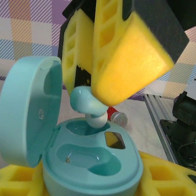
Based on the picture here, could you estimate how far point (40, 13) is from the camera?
2.075 feet

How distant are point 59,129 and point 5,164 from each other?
33.2cm

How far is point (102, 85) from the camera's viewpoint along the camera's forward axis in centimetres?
7.0

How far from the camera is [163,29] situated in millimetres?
74

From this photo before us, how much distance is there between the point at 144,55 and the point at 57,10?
67.2cm

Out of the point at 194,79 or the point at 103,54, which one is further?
the point at 194,79

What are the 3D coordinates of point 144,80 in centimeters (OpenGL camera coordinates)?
(2.1, 0.8, -7.4)

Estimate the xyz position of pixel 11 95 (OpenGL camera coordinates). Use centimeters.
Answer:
(-2.5, 0.1, -4.5)

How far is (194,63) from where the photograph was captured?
0.690 metres

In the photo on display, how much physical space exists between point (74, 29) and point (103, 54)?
47 millimetres

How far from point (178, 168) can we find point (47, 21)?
0.715 m

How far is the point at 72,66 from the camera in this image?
0.304 feet

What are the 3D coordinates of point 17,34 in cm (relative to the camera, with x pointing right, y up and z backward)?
(-34.7, 27.3, -67.4)

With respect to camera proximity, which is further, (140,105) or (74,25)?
(140,105)

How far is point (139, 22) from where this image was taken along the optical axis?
0.205ft

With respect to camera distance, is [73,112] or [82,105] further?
[73,112]

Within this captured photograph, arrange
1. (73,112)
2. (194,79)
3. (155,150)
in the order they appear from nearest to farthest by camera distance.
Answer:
(194,79), (155,150), (73,112)

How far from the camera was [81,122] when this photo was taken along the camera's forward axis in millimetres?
90

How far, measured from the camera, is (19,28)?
0.662 m

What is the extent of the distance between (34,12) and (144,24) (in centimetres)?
70.5

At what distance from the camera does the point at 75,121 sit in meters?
0.089

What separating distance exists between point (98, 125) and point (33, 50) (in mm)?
715

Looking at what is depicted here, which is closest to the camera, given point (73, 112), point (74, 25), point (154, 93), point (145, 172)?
point (145, 172)
